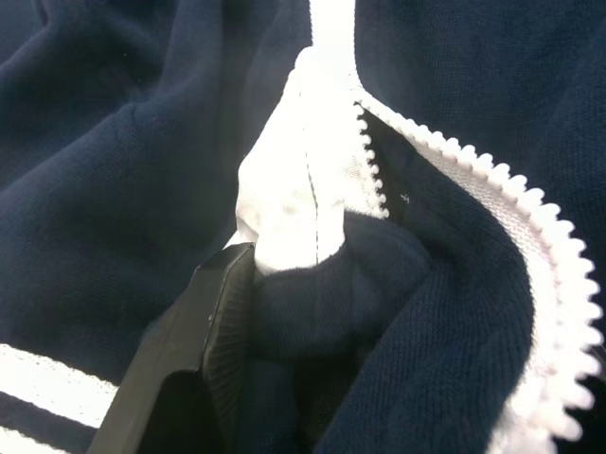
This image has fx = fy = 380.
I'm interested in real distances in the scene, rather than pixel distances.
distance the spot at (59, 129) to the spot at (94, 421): 3.1 inches.
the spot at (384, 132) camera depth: 3.5 inches.
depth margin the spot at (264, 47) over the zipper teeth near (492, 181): 1.5 inches.
